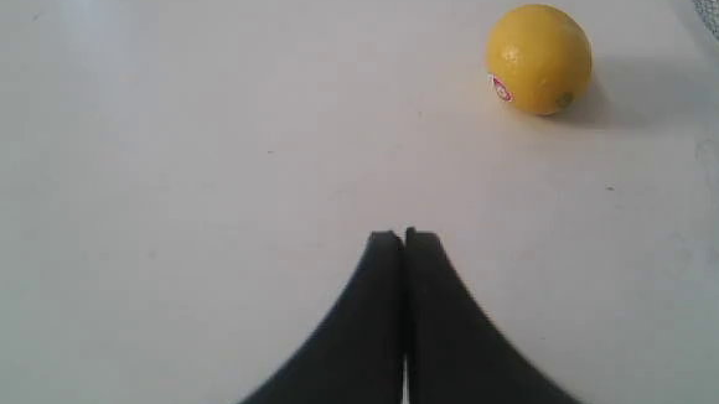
Input: How far in front of the end effector tip, along its axis, is the lemon? Measure in millimetres. Tell me briefly.
Output: 197 millimetres along the approach axis.
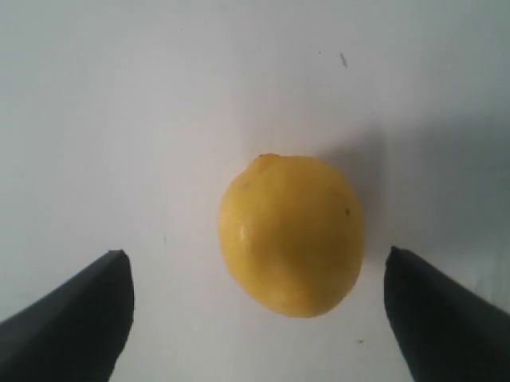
Input: How far in front of the end effector tip, along its axis, is the fruit? Measure in millimetres. Tell me briefly.
Output: 17 millimetres along the approach axis.
